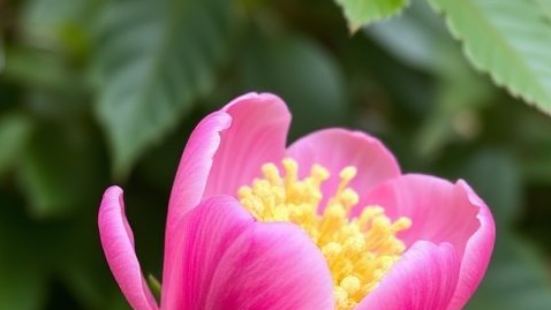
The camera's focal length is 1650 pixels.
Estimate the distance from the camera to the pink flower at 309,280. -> 22cm
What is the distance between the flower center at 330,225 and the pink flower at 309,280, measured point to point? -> 3cm
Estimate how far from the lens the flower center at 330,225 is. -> 24cm
